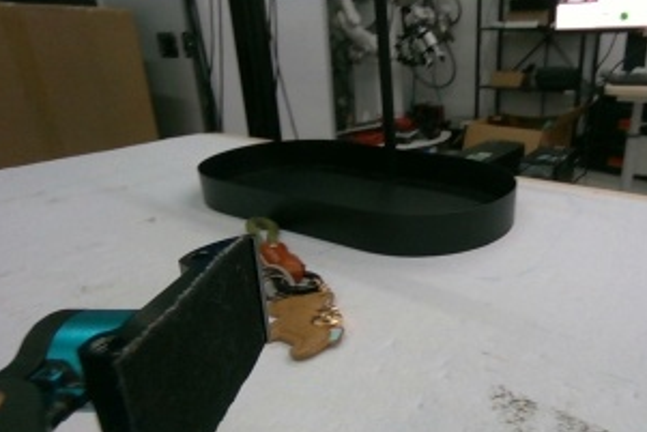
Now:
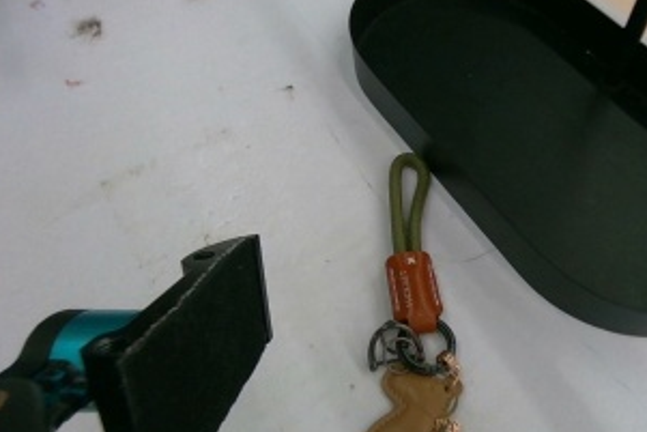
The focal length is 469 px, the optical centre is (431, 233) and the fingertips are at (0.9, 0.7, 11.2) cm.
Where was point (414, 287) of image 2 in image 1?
[279, 255]
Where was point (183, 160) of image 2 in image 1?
[54, 261]
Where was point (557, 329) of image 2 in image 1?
[398, 263]
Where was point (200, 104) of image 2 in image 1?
[68, 237]
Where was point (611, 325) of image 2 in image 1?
[432, 247]
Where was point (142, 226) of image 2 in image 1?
[13, 296]
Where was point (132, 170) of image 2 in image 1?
out of view
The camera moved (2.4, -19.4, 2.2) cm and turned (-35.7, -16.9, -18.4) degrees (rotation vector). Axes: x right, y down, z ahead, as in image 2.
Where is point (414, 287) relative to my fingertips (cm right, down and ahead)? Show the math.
Match in image 1: (279, 255)
Lens distortion: small
Without the rotation = (279, 255) rotated by (35.7, 16.9, 18.4) degrees = (463, -98)
Parallax in y = -98 - 287 = -385 px
Pixels from centre = -98 - 233 = -331 px
Depth = (focal length × move down - pixels from centre × move ahead) / parallax = (469 × (-19.4) - (-331) × 2.2) / (-385) = (-9098.6 - (-728.2)) / (-385) = -8370.4 / (-385) = 21.7 cm
Right of the camera = (x - centre x) × depth / focal length = (414 - 431) × 21.7 / 469 = -0.8 cm
Down from the camera = (y - centre y) × depth / focal length = (287 - 233) × 21.7 / 469 = 2.5 cm
Offset = (right, down, depth) - fingertips = (-0.8, 2.5, 21.7) - (0.9, 0.7, 11.2) = (-1.7, 1.8, 10.5) cm
Between the fingers? no
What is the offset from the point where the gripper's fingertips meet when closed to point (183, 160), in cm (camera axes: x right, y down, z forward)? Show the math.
Match in image 1: (54, 261)
Lens distortion: small
Without the rotation = (54, 261) rotated by (35.7, 16.9, 18.4) degrees = (243, -152)
Parallax in y = -152 - 160 = -312 px
Pixels from centre = -152 - 233 = -385 px
Depth = (focal length × move down - pixels from centre × move ahead) / parallax = (469 × (-19.4) - (-385) × 2.2) / (-312) = (-9098.6 - (-847)) / (-312) = -8251.6 / (-312) = 26.4 cm
Right of the camera = (x - centre x) × depth / focal length = (183 - 431) × 26.4 / 469 = -14.0 cm
Down from the camera = (y - centre y) × depth / focal length = (160 - 233) × 26.4 / 469 = -4.1 cm
Offset = (right, down, depth) - fingertips = (-14.0, -4.1, 26.4) - (0.9, 0.7, 11.2) = (-14.9, -4.8, 15.2) cm
Between the fingers? no
